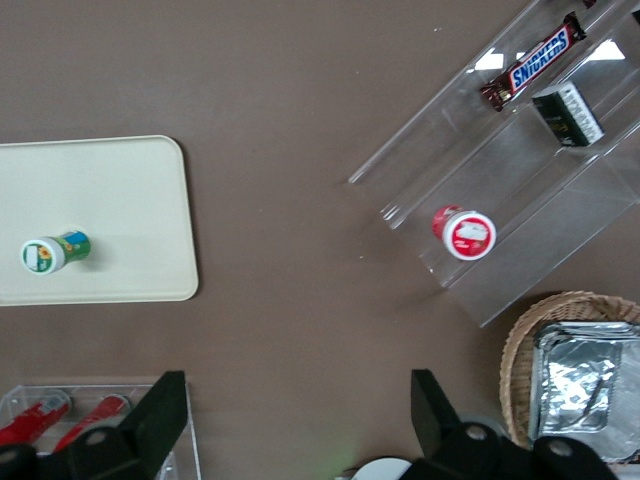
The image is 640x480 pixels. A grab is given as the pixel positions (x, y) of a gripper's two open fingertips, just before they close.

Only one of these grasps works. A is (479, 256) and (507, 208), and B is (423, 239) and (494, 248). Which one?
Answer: B

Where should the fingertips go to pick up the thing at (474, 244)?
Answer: [[444, 257], [481, 205]]

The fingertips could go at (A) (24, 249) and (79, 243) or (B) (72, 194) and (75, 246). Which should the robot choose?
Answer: A

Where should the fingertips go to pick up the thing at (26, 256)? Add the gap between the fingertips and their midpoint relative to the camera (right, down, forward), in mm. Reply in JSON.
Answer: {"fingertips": [[42, 229], [64, 274]], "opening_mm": 73, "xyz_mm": [-409, 18, 575]}

